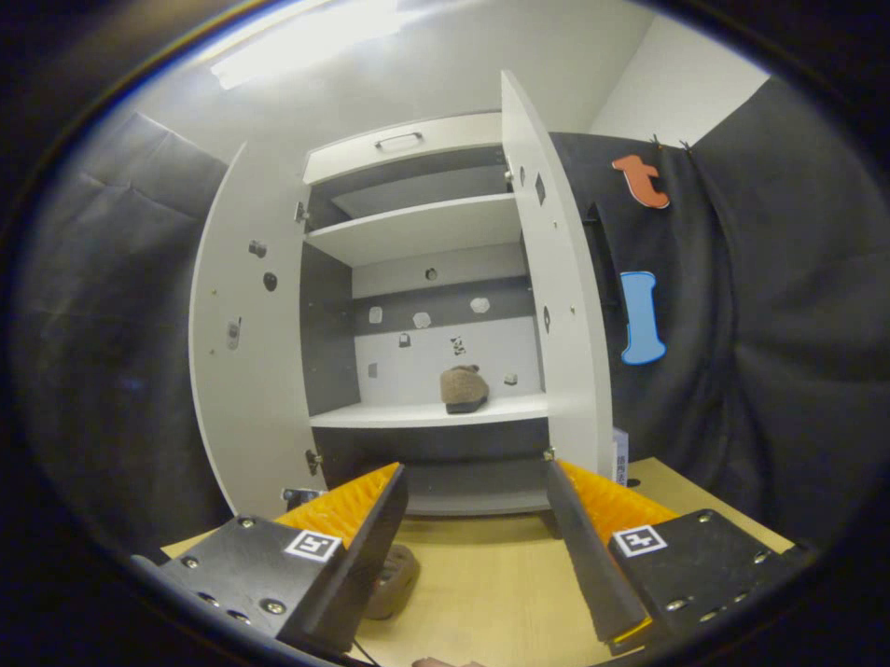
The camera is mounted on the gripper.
**Question:** 5 centimeters wide hole, the matching brown slipper at pixel (465, 387) pass or not
[1] Yes
[2] No
**Answer:** [2]

**Question:** Work out how far the matching brown slipper at pixel (465, 387) is from the camera's viewpoint.
[1] 51 centimeters
[2] 94 centimeters
**Answer:** [1]

